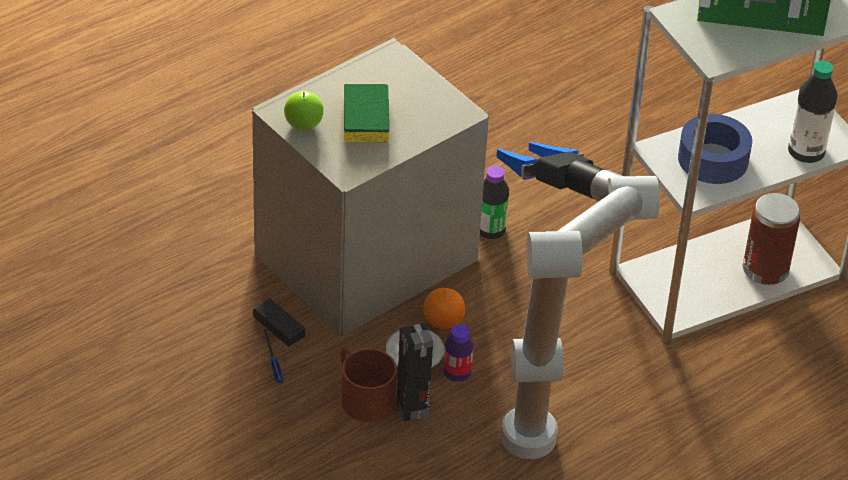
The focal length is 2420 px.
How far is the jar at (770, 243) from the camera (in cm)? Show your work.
Real size ~ 16.0 cm
Opposite edges: (762, 283), (780, 194)
Apparent size = sqrt((780 - 762)**2 + (283 - 194)**2) = 91 px
Depth = focal length * real size / apparent size = 2420 * 16.0 / 91 = 425.5 cm
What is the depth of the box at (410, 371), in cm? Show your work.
Real size ~ 5.1 cm
Opposite edges: (398, 371), (430, 373)
Apparent size = sqrt((430 - 398)**2 + (373 - 371)**2) = 32 px
Depth = focal length * real size / apparent size = 2420 * 5.1 / 32 = 385.7 cm
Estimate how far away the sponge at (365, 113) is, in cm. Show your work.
Real size ~ 7.0 cm
Opposite edges: (344, 113), (388, 113)
Apparent size = 388 - 344 = 44 px
Depth = focal length * real size / apparent size = 2420 * 7.0 / 44 = 385.0 cm
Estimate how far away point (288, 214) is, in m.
3.976
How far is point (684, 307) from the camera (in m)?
4.080
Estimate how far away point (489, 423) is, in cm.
390.0
